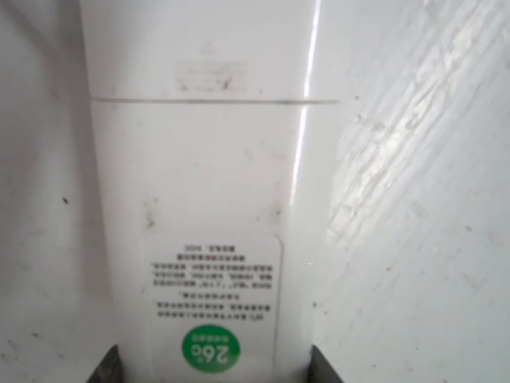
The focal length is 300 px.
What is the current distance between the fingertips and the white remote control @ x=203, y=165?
0.061 m
